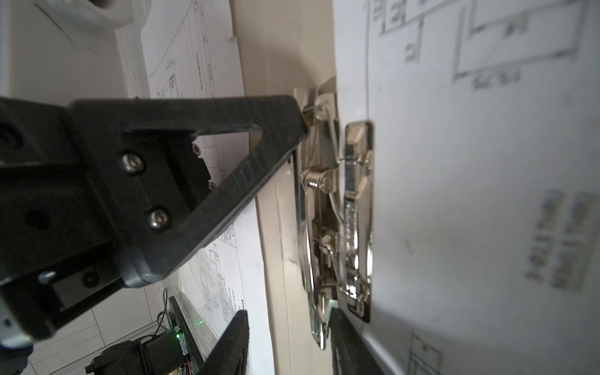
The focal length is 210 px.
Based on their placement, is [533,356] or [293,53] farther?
[293,53]

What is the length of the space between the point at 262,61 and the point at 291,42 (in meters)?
0.021

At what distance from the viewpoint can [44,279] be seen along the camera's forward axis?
0.070 meters

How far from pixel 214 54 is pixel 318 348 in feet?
0.569

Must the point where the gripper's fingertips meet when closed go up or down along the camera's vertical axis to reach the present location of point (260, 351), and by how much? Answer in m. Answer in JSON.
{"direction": "down", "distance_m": 0.064}

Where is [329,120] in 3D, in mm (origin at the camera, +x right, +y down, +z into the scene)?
(15, -28, 78)

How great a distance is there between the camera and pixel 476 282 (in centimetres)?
5.5

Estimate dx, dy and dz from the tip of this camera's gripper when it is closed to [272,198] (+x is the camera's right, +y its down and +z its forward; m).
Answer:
(-0.009, -0.051, 0.025)

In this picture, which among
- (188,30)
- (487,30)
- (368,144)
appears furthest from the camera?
(188,30)

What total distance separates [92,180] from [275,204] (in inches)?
3.02

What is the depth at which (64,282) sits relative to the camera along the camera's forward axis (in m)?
0.074

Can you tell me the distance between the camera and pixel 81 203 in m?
0.077

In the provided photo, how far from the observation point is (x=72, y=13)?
0.298 ft

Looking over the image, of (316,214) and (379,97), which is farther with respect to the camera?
(316,214)

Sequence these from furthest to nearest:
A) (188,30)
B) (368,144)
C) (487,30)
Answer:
(188,30) > (368,144) > (487,30)

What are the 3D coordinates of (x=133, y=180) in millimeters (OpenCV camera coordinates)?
(-60, -7, 80)

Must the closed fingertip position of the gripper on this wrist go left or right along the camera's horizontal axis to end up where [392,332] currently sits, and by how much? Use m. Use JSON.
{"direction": "right", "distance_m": 0.038}

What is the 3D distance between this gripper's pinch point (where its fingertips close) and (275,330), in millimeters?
61

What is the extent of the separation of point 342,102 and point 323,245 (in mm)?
55

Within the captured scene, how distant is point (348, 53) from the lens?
0.220 ft

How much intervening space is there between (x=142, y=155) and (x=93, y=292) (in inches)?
2.08

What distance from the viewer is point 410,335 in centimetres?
7.2

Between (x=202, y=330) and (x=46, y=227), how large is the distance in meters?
0.298

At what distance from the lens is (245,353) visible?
84 mm

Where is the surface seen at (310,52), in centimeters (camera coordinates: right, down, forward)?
(0.8, -5.3, 8.1)

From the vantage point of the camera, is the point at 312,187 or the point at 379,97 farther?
the point at 312,187

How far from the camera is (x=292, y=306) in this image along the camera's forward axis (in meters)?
0.124
